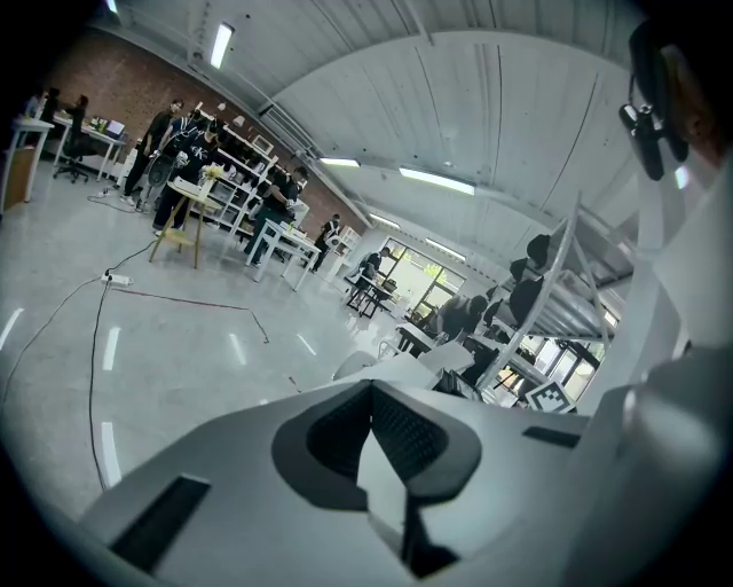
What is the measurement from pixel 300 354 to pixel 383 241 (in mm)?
4335

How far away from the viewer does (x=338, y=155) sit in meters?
3.360

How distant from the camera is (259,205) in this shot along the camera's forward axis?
2.339 metres

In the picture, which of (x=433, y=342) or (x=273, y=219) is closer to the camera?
(x=433, y=342)

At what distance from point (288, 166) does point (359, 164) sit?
1.963 meters

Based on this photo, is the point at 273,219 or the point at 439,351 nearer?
the point at 439,351

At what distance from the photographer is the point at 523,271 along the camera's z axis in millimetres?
1100

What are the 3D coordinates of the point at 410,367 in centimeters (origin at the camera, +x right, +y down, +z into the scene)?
(16.2, 26.7, 58.1)

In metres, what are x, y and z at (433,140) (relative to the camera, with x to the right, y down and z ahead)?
(0.889, -2.000, 1.728)

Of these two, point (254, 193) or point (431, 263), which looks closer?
point (254, 193)

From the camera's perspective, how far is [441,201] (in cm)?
294.5

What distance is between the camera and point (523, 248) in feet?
8.001

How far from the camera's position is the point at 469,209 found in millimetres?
2635

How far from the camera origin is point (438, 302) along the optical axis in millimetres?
4432

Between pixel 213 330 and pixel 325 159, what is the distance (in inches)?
147.61

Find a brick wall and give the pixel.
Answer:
(104, 81)

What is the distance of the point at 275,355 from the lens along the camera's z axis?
4.025ft

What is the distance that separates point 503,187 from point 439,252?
9.299 feet
